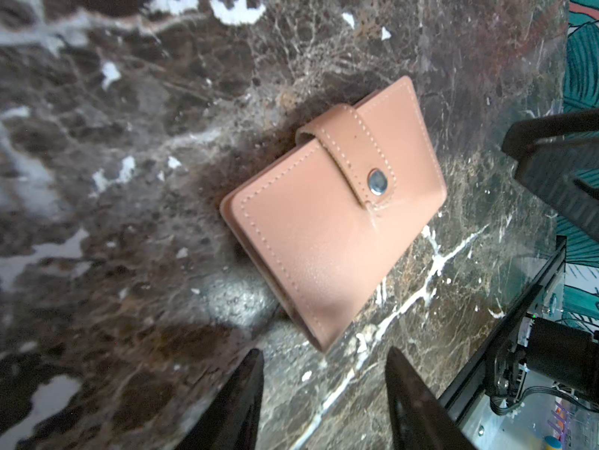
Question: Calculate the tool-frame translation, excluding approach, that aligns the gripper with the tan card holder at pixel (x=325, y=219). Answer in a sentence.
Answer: Slide 0.1 centimetres right and 4.5 centimetres up.

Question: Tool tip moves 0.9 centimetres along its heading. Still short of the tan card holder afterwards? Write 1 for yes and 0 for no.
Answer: 1

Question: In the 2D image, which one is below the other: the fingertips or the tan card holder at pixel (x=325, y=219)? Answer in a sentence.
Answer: The fingertips appear below the tan card holder at pixel (x=325, y=219) in the 2D image.

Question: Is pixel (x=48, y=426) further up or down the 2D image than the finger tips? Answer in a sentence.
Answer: Pixel (x=48, y=426) is further down in the 2D image.

